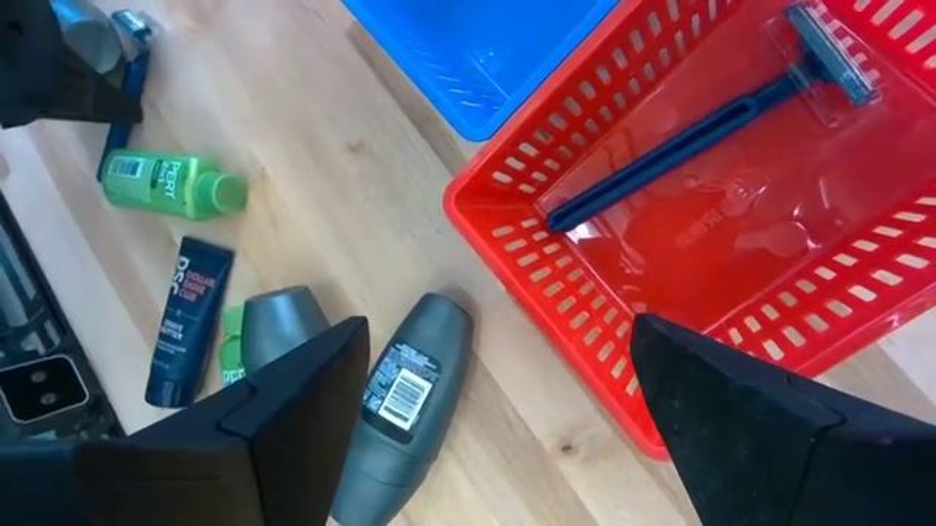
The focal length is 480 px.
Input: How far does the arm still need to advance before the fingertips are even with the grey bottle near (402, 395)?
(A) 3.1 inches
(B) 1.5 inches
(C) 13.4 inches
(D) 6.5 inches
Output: (A)
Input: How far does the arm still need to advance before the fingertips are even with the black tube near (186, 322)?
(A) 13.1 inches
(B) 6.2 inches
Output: (B)
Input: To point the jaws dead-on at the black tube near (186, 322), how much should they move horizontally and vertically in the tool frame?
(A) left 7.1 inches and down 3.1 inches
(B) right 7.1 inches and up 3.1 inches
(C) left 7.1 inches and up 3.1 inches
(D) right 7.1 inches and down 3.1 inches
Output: (A)
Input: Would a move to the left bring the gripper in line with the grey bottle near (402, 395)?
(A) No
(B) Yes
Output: (B)
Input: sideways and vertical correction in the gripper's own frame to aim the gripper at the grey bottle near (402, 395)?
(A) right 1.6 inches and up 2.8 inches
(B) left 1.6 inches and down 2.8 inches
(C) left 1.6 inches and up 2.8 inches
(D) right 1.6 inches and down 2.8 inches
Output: (B)
